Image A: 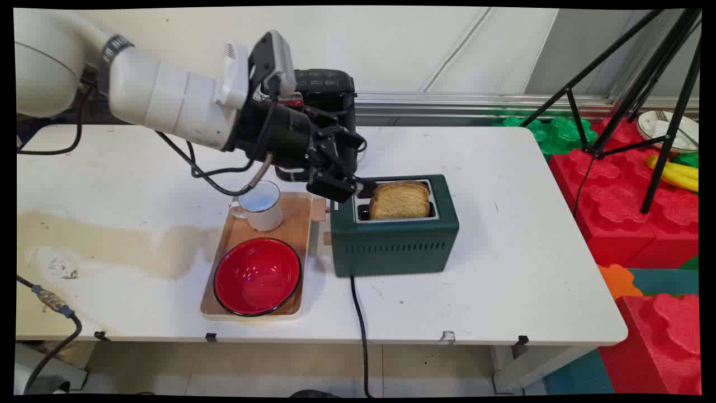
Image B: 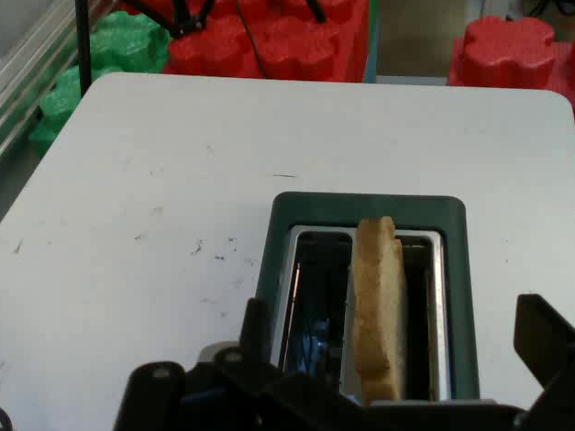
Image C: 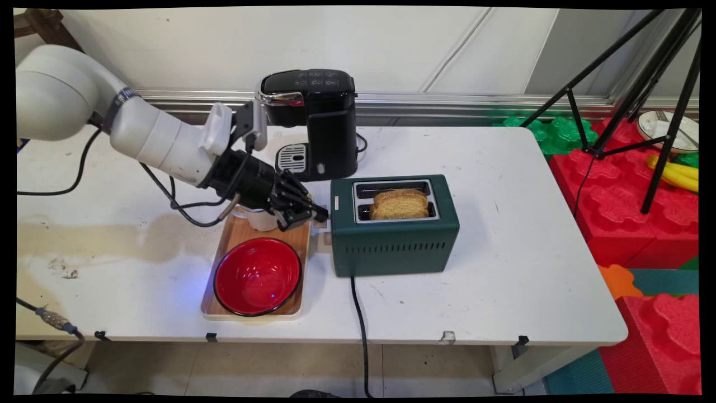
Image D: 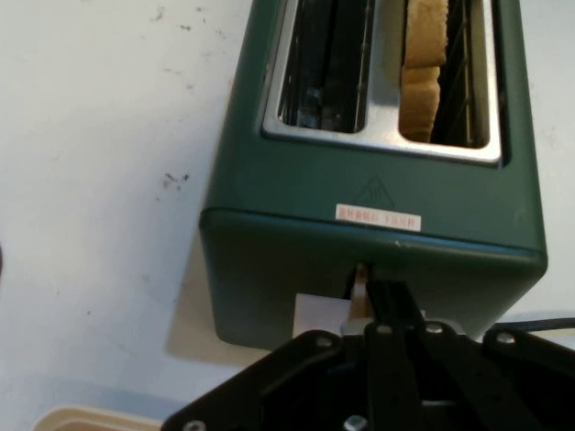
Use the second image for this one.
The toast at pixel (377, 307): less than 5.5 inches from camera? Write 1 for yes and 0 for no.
0
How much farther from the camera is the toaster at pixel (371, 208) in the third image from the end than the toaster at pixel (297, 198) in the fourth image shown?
6.6 inches
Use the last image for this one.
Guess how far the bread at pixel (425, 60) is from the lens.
8.2 inches
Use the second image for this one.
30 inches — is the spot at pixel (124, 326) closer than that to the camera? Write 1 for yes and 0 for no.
1
